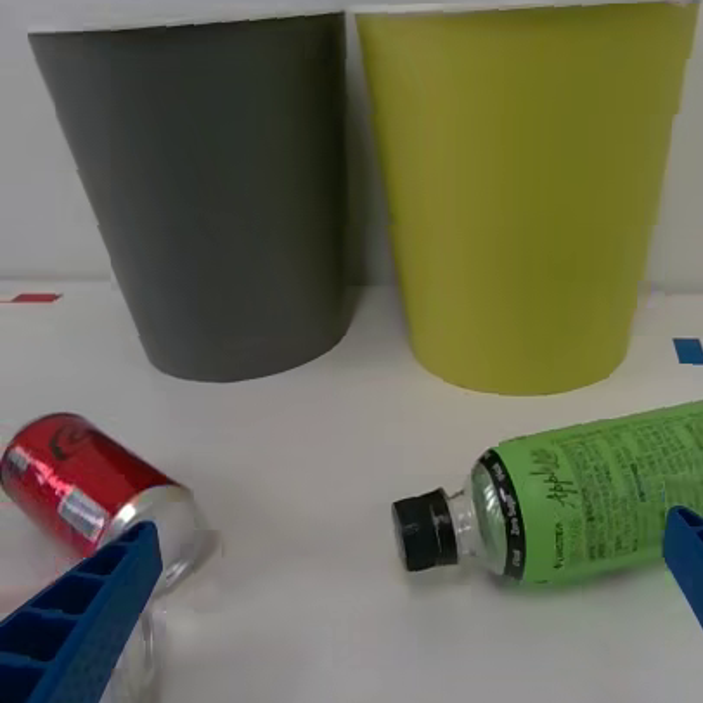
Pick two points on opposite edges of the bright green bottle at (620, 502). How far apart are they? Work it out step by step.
True size ≈ 6.4 cm
Endpoints: (603, 419), (634, 568)
Size in the image = sqrt((634 - 603)^2 + (568 - 419)^2) = 152 px
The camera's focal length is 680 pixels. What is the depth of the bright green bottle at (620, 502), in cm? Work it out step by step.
Depth = focal length * true size / size in the image = 680 * 6.4 / 152 = 28.6 cm
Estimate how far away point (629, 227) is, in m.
0.393
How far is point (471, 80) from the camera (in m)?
0.338
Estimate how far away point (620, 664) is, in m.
0.262
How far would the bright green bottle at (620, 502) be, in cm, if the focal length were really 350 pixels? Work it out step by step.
Depth = focal length * true size / size in the image = 350 * 6.4 / 152 = 14.7 cm
